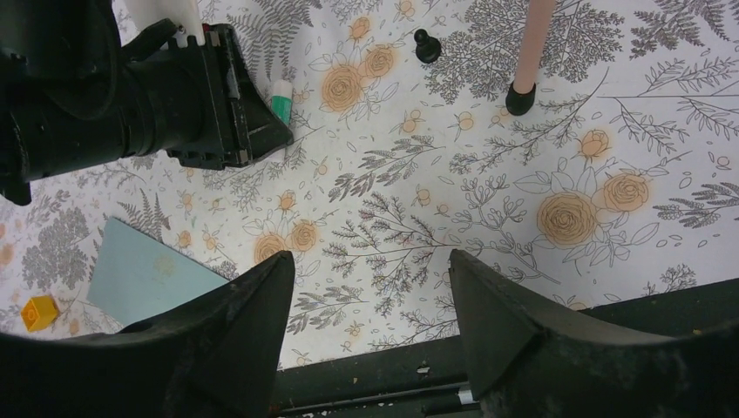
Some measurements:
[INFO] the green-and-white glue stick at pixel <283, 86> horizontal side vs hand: Left.
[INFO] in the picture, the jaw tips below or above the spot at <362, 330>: Above.
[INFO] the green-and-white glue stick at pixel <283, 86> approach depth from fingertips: 0.24 meters.
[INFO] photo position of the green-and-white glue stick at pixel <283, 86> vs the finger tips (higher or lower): Higher.
